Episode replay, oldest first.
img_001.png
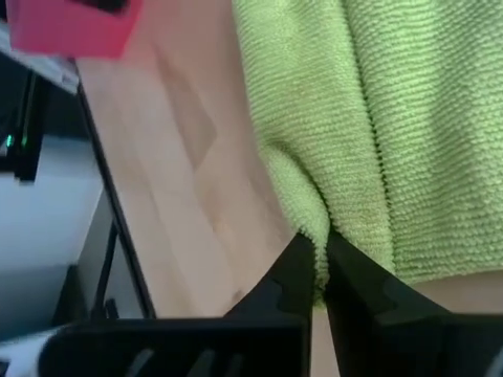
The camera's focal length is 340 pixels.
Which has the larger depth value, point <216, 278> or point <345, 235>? point <216, 278>
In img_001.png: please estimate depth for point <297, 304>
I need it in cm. approx. 6.2 cm
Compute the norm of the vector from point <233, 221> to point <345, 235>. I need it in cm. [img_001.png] approx. 5.6 cm
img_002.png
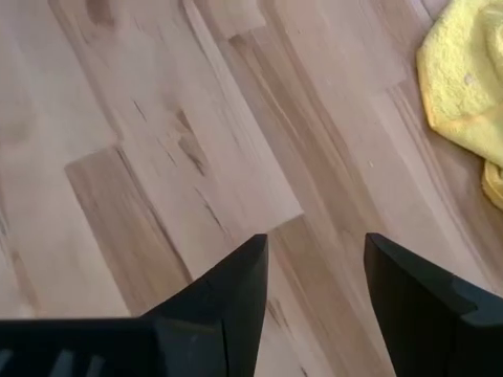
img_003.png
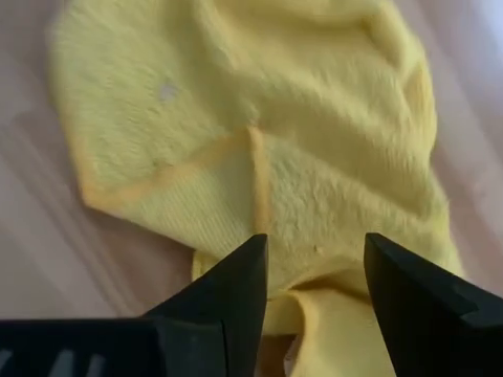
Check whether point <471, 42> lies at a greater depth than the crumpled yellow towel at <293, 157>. yes
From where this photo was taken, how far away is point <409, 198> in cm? approx. 15.0 cm
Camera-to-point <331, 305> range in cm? approx. 15.4 cm
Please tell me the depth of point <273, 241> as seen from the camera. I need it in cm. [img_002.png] approx. 23.5 cm
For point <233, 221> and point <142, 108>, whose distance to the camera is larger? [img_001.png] point <142, 108>
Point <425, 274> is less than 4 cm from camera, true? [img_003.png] no
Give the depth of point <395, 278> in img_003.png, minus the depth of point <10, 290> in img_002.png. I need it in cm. -14.7 cm
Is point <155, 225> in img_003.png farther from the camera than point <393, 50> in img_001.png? yes
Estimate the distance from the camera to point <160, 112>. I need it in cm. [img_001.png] approx. 18.6 cm
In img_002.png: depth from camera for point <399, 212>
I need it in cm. approx. 24.2 cm
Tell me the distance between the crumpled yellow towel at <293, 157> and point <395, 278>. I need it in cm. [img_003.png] approx. 8.4 cm
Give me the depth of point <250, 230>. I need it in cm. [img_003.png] approx. 15.7 cm
